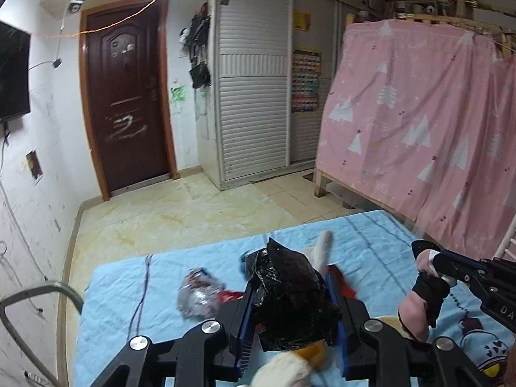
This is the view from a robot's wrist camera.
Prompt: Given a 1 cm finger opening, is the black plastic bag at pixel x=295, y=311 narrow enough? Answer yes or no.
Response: no

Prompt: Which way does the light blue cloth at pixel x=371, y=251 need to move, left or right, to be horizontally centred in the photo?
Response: left

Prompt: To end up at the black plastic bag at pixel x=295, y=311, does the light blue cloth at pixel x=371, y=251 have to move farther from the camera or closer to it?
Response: closer

